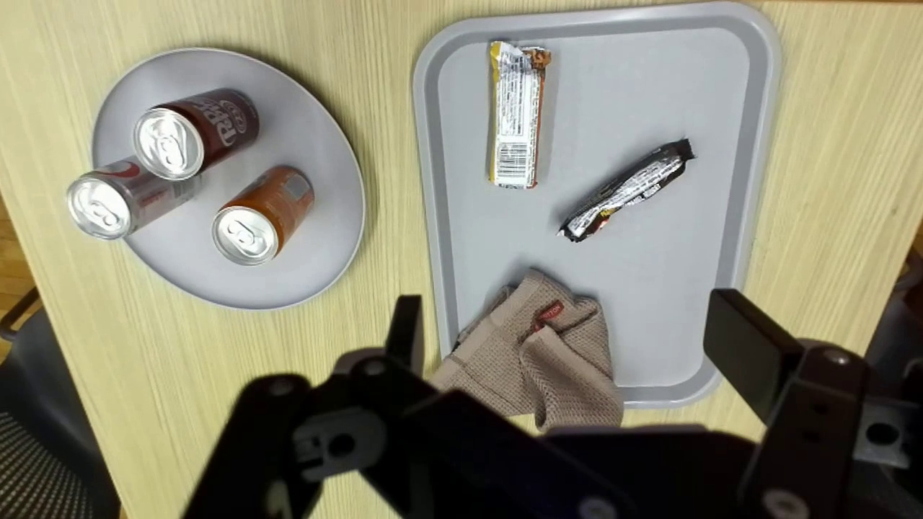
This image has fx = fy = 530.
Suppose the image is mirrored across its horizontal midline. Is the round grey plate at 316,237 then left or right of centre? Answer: left
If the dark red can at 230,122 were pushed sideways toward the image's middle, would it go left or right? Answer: right
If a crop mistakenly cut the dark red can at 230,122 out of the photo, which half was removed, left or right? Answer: left
